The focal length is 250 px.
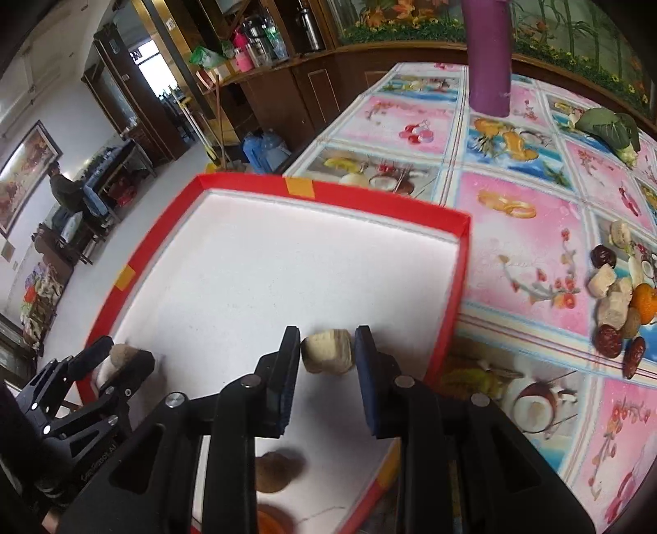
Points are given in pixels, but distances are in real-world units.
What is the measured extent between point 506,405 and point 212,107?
85.31 inches

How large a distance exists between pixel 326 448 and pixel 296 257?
12.4 cm

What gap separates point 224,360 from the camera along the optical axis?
0.15 metres

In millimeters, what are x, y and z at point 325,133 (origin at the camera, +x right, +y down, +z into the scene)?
(0, -162, 268)

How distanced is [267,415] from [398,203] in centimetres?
13.9

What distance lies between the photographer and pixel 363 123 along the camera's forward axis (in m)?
0.27

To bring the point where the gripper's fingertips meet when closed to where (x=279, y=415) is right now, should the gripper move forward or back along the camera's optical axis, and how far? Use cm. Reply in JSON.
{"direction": "back", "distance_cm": 6.2}

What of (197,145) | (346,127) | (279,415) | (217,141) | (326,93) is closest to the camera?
(279,415)

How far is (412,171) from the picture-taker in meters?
0.21

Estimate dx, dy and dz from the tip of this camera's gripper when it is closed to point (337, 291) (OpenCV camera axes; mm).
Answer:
(6, -24, 27)

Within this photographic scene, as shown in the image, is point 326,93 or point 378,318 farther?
point 326,93

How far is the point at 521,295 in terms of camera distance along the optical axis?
0.13 m

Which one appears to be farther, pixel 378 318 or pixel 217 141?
pixel 217 141

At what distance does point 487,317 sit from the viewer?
127mm

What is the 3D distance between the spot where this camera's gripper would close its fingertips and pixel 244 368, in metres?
0.06

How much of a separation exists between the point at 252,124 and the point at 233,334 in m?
2.09

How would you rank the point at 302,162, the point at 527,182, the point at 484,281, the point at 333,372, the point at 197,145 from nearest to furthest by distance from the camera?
the point at 333,372 → the point at 484,281 → the point at 527,182 → the point at 302,162 → the point at 197,145

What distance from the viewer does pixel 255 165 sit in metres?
1.52

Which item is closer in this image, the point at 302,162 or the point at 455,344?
the point at 455,344

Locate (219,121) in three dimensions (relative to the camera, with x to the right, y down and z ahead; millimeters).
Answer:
(-809, -1133, 1555)

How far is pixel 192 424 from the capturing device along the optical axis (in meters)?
0.06

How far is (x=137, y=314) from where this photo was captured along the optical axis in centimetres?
18.9

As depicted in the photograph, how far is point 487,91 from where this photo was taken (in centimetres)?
21.4

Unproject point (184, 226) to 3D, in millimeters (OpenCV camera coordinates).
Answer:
(-150, -47, 235)

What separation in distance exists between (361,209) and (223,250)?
116 mm

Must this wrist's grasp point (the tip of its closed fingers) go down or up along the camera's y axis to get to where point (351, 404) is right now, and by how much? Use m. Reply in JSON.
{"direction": "down", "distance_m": 0.033}

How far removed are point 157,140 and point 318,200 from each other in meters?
3.75
